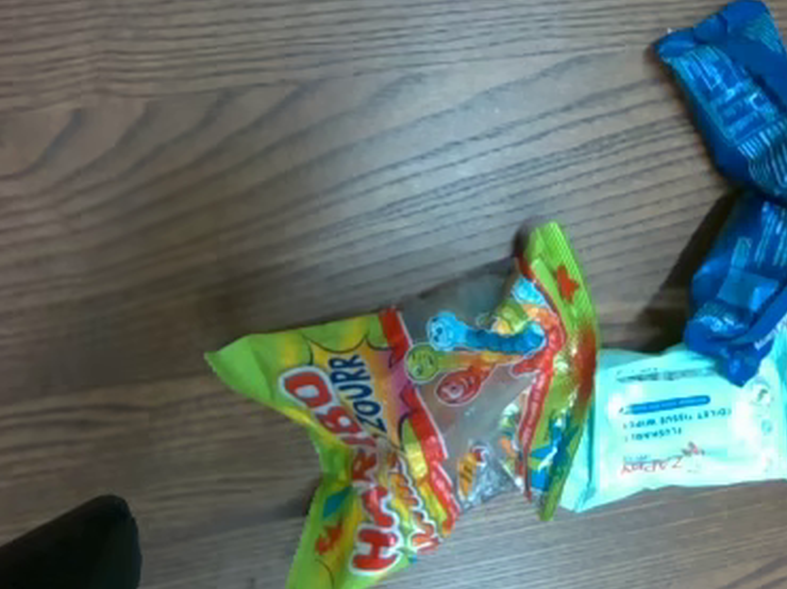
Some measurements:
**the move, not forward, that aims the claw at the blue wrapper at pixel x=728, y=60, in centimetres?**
right by 10.8 cm, up by 2.9 cm

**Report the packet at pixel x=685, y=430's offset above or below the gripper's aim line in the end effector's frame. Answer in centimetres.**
down by 13.3 cm

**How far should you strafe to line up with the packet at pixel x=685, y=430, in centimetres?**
right by 9.3 cm

